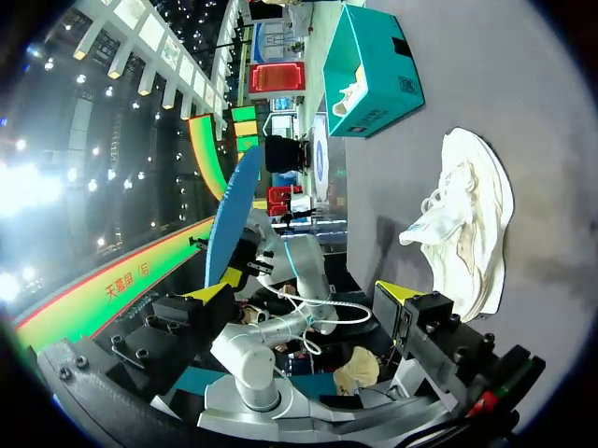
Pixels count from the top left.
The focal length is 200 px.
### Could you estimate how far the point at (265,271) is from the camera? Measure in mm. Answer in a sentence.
The range from the camera to the point at (265,271) is 303 millimeters.

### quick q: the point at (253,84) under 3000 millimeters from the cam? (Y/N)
N.

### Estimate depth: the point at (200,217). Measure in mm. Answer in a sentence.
The camera is separated from the point at (200,217) by 7947 millimeters.

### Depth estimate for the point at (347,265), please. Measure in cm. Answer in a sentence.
The point at (347,265) appears at a camera distance of 104.4 centimeters.

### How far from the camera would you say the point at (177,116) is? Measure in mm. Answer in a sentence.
From the viewpoint of this photo, the point at (177,116) is 5884 millimeters away.

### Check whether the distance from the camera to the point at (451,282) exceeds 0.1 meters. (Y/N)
Y.

